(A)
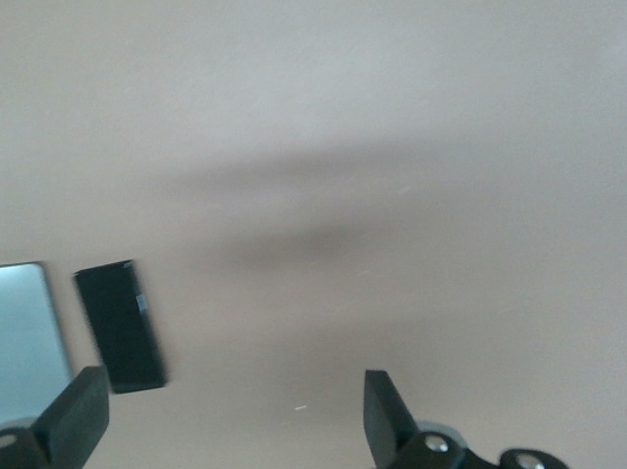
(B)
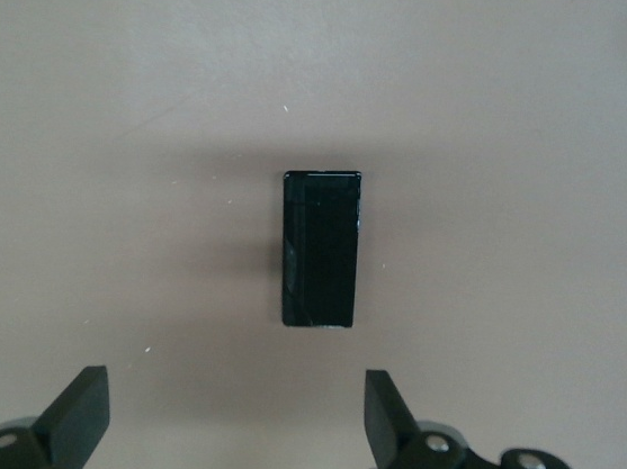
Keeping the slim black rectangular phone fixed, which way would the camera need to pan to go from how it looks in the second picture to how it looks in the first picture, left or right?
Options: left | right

right

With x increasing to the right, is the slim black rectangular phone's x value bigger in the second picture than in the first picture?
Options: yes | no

yes

